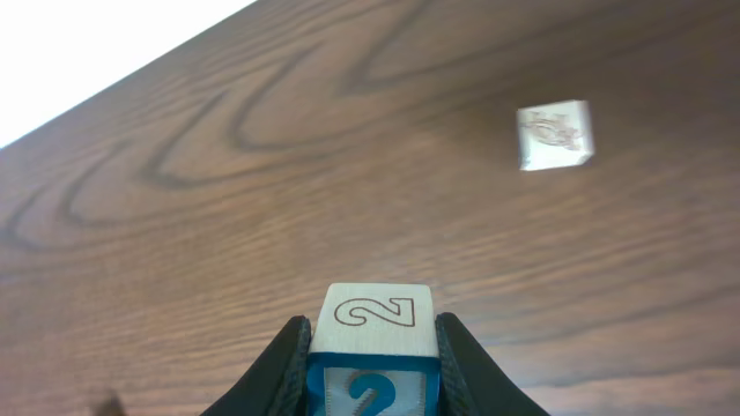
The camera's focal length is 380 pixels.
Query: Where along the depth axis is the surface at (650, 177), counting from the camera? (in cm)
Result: 20.7 cm
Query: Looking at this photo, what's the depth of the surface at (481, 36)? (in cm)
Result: 24.5 cm
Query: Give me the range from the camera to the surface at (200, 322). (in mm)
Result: 296 mm
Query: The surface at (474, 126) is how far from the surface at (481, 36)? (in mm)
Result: 61 mm
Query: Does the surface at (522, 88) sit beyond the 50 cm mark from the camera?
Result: Nope
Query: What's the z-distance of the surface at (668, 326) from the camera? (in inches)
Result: 7.8 in
